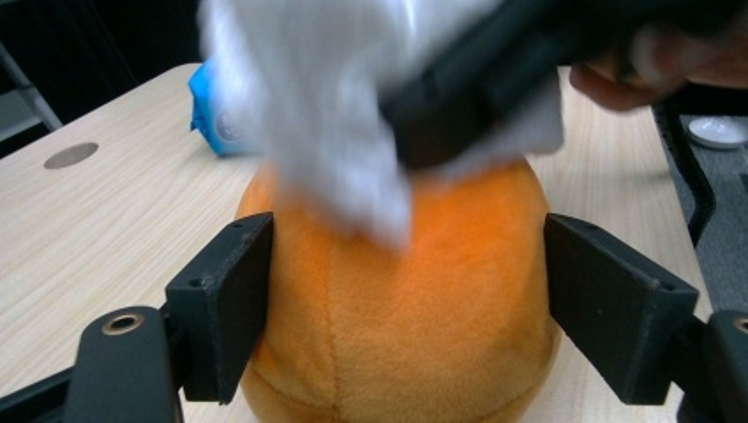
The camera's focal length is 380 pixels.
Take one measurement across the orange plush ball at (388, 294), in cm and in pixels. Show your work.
Actual size ≈ 6.2 cm
Endpoints: (271, 298), (546, 290)
Size in the image = √((546 − 271)² + (298 − 290)²) = 275 px
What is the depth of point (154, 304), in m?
0.22
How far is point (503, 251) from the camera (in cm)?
8.0
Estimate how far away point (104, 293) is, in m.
0.23
